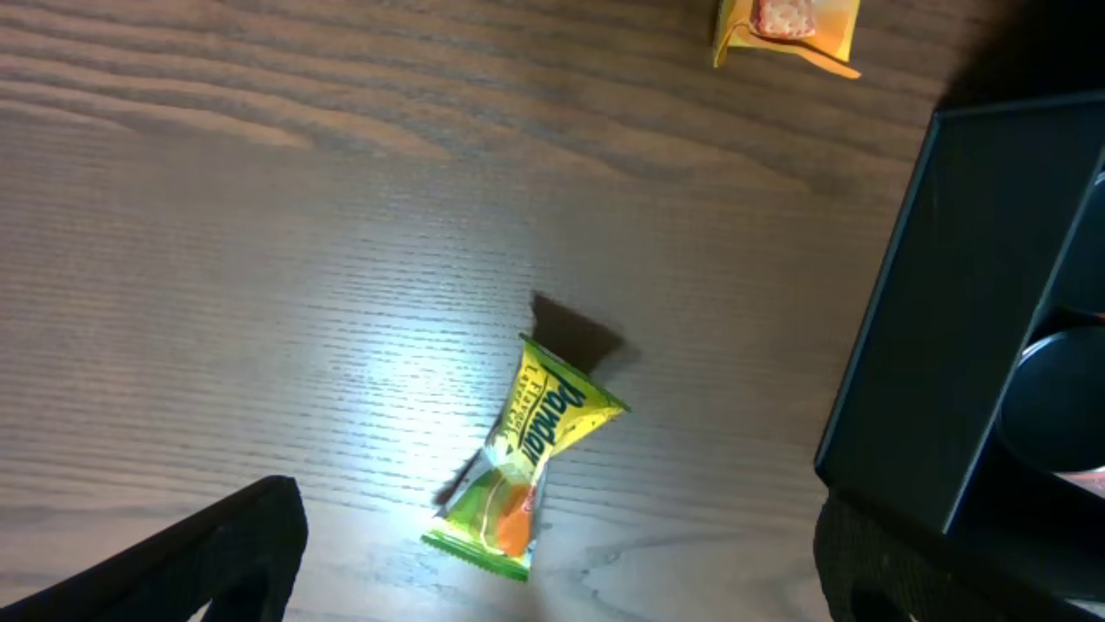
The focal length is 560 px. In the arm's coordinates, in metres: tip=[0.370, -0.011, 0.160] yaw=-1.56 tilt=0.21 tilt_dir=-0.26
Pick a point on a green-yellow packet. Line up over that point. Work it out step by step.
Green-yellow packet: at (527, 458)
Spot straight below the gripper: (533, 292)
Offset right in the image ≈ -0.004 m
Offset up in the image ≈ -0.068 m
Image right, in the arm's axes = (cos(yaw), sin(yaw)) = (cos(-1.56), sin(-1.56)) = (0.011, -1.000)
Image up, in the arm's axes = (-sin(yaw), cos(yaw)) = (1.000, 0.011)
Move = offset right · image right + offset up · image up = -0.004 · (0.011, -1.000) + (-0.068) · (1.000, 0.011) = (-0.068, 0.003) m
New position = tip + move = (0.370, -0.011) + (-0.068, 0.003) = (0.302, -0.008) m
Distance to move = √((-0.068)² + 0.003²) = 0.068 m
Lined up already (within 0.02 m)? 0.068 ≥ 0.02, so no
